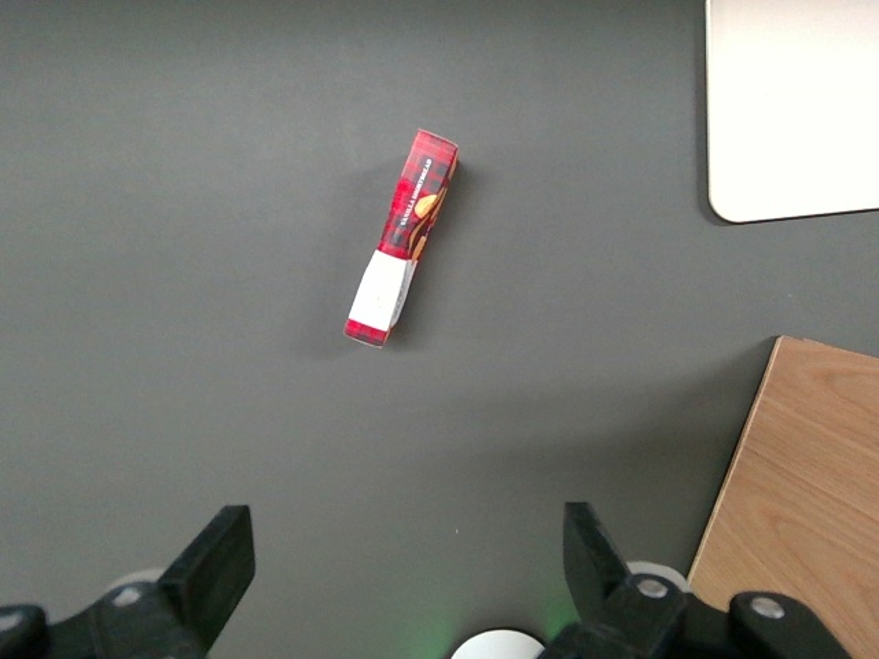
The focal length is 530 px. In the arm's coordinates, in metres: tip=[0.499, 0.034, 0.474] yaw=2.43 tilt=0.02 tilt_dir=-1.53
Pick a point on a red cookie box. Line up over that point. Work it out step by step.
Red cookie box: pixel (403, 239)
Where the gripper would land: (436, 321)
Gap right in the picture ~ -0.029 m
Gap up in the picture ~ 0.091 m
Picture right, in the arm's axes = (cos(yaw), sin(yaw)) = (cos(2.43), sin(2.43)) = (-0.757, 0.653)
Picture up, in the arm's axes = (-sin(yaw), cos(yaw)) = (-0.653, -0.757)
Move = gap right * picture right + gap up * picture up = -0.029 * (-0.757, 0.653) + 0.091 * (-0.653, -0.757) = (-0.037, -0.088) m
Goal = tip + move = (0.499, 0.034) + (-0.037, -0.088) = (0.462, -0.054) m
Distance to move = sqrt((-0.037)**2 + (-0.088)**2) = 0.095 m
Already lined up (within 0.02 m)? 0.095 >= 0.02, so no
